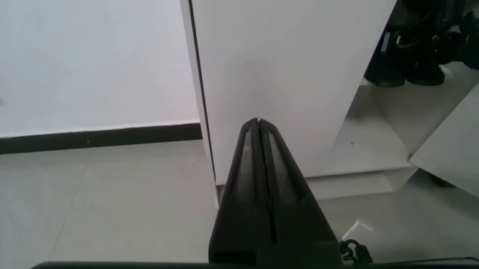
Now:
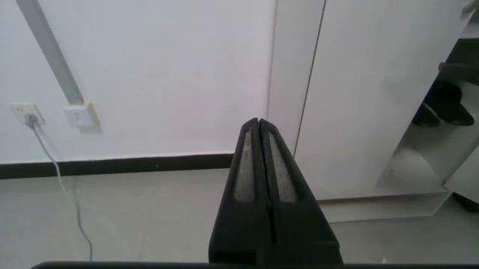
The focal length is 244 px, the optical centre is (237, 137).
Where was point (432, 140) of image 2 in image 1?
[402, 104]
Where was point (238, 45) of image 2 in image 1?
out of view
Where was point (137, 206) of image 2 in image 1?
[58, 188]
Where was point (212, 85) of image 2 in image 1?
[122, 41]
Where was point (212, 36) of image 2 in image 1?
out of view
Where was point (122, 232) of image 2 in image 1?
[37, 219]
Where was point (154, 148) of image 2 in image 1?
[75, 121]
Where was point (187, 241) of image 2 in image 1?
[109, 227]
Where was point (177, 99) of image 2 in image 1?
[82, 61]
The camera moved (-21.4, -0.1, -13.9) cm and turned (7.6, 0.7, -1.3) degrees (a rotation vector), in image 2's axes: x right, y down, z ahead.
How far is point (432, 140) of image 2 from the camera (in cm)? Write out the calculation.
Match in image 1: (402, 104)
Lens distortion: too large to triangulate
Estimated depth ≈ 79.6 cm
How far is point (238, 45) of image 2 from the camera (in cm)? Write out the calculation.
Match in image 1: out of view, so can't triangulate
Estimated depth ≈ 70.8 cm
